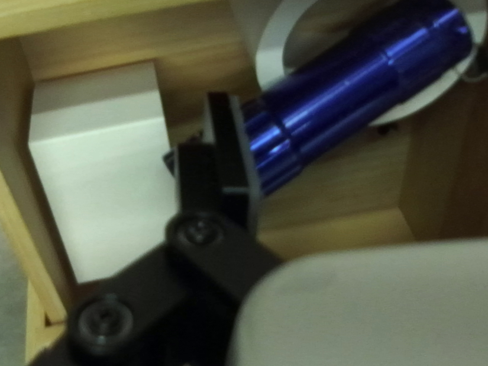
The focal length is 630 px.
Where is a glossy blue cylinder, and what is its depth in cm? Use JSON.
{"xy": [412, 41], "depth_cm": 16.9}
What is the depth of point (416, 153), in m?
0.26
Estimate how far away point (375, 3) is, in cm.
18.0
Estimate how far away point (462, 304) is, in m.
0.07
